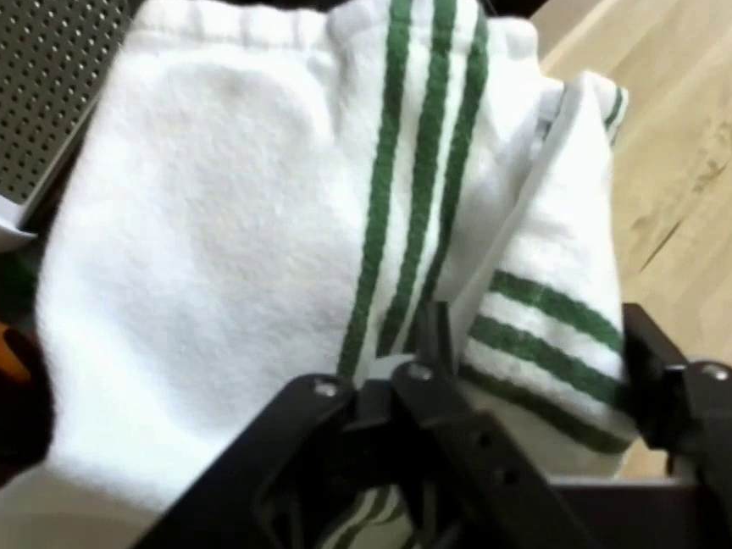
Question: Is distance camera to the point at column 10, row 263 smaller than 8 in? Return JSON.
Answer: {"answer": false}

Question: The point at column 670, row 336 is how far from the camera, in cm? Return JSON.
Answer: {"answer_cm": 30.3}

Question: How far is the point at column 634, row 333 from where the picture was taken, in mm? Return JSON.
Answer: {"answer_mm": 145}

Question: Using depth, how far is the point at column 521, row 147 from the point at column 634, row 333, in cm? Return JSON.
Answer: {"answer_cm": 5.5}

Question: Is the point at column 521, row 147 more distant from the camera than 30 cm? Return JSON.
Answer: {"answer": false}

